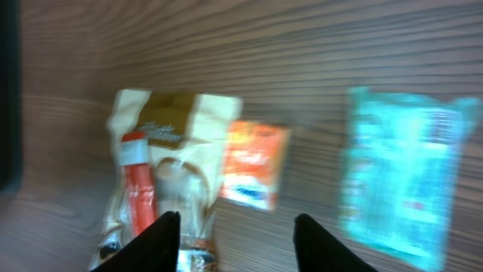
- If you want to line up with the small orange box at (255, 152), is it a left or a right move?
- right
- how should the end effector move to reach the snack bag at (410, 129), relative to itself
A rough figure will do.
- right: 0.12 meters, up: 0.00 meters, forward: 0.09 meters
- What forward advance puts the fingertips level with the small orange box? A rough figure will do.
- around 0.12 meters
